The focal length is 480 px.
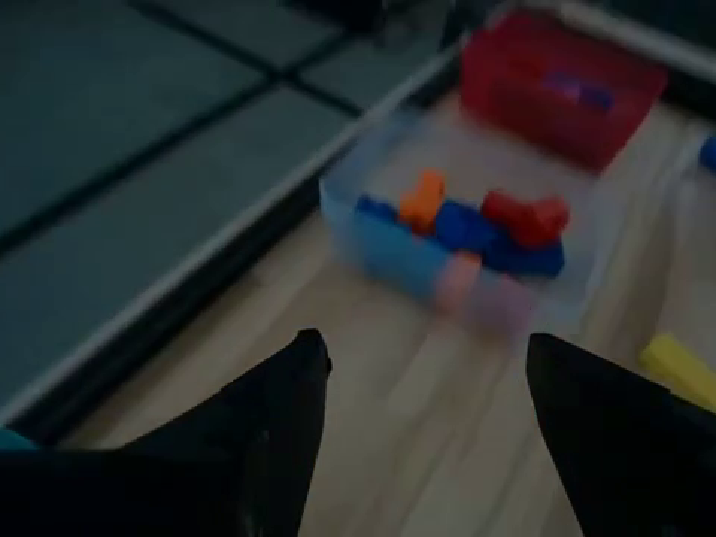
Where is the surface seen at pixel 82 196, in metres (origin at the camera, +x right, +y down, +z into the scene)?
(-0.838, -0.221, 1.529)

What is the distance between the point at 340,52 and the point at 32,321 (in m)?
1.65

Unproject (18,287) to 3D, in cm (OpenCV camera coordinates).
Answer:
(-88.1, 4.9, 131.0)

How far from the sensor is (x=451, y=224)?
0.34m

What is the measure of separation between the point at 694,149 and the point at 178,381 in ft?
1.83

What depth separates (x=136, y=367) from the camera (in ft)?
0.98

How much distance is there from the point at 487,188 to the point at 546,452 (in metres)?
0.23

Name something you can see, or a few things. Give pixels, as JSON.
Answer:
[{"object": "clear bin", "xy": [388, 248]}]

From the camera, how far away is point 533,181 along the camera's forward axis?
17.50 inches

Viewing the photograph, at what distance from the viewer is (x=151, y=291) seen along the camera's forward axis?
324 mm

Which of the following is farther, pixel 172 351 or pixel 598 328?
pixel 598 328

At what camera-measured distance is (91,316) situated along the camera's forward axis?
1.26 metres

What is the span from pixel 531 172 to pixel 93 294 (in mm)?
1219

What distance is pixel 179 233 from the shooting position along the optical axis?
1453 millimetres

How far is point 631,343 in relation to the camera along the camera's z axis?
0.34 metres

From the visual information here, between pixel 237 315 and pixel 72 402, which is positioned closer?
pixel 72 402

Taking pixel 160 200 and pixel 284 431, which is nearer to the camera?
pixel 284 431

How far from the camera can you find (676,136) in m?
0.52
